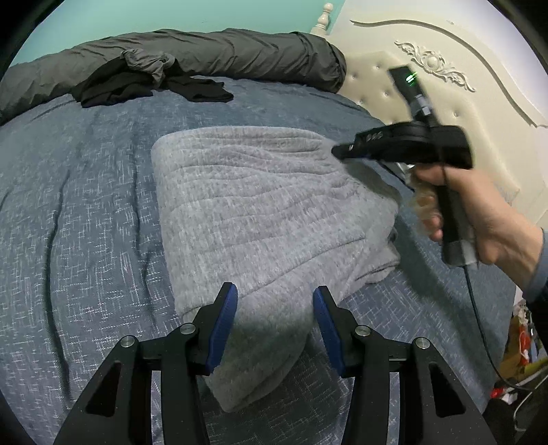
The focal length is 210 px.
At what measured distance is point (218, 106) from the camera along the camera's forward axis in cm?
39.1

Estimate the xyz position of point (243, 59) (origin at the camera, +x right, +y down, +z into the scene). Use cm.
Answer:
(-12.2, -64.7, 58.1)

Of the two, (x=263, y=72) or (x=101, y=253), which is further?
(x=263, y=72)

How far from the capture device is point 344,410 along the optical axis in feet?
0.40

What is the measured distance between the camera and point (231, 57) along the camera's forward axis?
1.832ft

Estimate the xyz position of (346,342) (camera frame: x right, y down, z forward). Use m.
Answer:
(0.027, 0.043, 0.073)

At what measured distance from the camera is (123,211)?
0.17m

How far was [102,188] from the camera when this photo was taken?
0.18 metres

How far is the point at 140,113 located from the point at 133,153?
5.86 inches

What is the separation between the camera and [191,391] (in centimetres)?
4.6

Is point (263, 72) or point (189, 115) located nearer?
point (189, 115)

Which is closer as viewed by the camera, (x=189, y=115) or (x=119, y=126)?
(x=119, y=126)

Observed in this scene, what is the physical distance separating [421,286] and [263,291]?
211mm

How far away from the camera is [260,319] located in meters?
0.12

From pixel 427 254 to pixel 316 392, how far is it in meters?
0.25

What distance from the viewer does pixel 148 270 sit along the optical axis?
0.16m

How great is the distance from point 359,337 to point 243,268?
86mm

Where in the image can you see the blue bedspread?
[86, 223]
